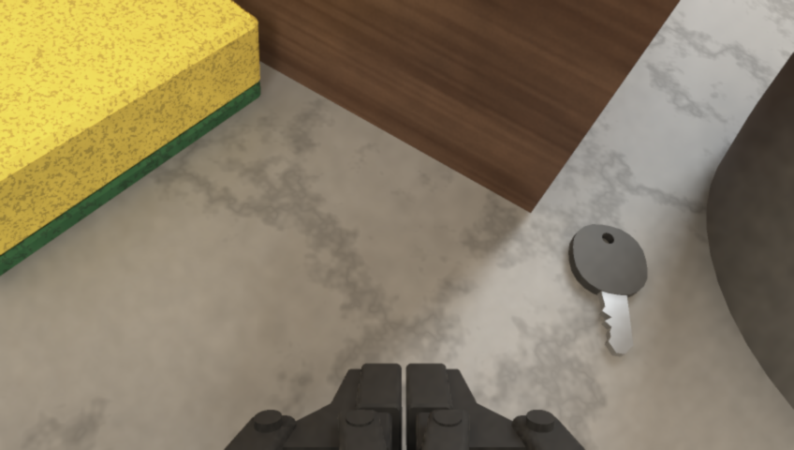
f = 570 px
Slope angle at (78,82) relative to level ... 0 degrees
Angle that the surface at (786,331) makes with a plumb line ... 13 degrees
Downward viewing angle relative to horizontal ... 57 degrees
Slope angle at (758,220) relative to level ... 81 degrees
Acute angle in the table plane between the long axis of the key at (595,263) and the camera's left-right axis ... 84 degrees
